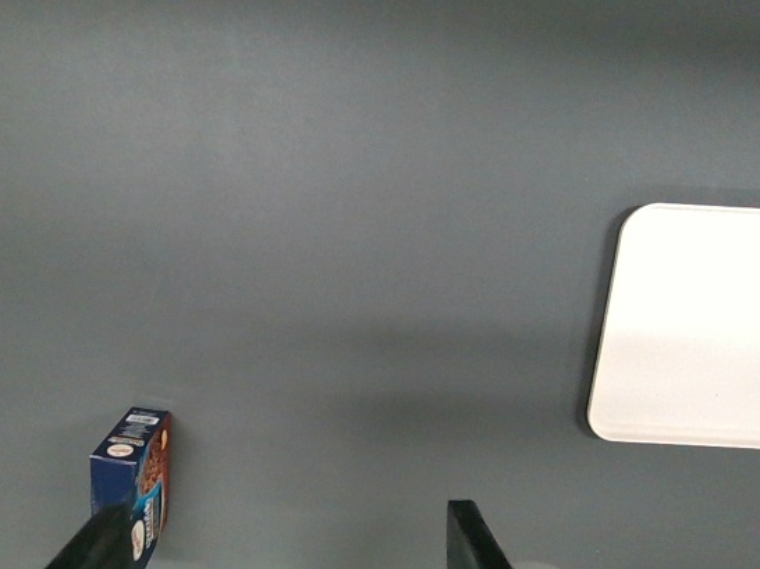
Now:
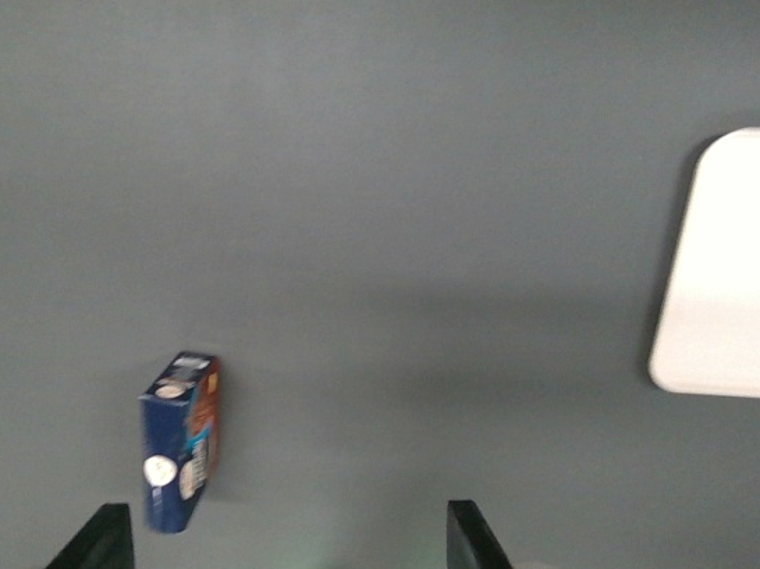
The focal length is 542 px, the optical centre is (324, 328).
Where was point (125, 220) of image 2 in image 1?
[78, 276]
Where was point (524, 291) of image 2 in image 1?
[469, 346]
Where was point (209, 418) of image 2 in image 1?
[160, 475]
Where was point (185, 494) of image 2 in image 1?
[135, 555]
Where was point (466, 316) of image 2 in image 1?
[416, 370]
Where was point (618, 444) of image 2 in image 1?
[562, 492]
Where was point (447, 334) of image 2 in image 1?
[397, 388]
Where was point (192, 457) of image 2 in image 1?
[143, 516]
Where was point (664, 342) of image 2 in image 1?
[600, 394]
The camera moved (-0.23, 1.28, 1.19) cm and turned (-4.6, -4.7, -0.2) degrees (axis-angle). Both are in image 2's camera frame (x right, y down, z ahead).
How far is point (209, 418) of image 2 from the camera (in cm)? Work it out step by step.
Same point in image 1: (160, 475)
Lens distortion: small
With the camera's turn undone = (160, 475) rotated by (4.6, 4.7, 0.2) degrees = (210, 426)
Disparity in y = 426 - 418 = 8 px, too small to triangulate
Depth by eye ≈ 61.4 cm
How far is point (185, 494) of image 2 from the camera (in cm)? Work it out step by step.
Same point in image 1: (135, 555)
Lens distortion: small
With the camera's turn undone = (135, 555) rotated by (4.6, 4.7, 0.2) degrees = (188, 500)
Disparity in y = 500 - 494 = 6 px, too small to triangulate
Depth by eye ≈ 57.5 cm
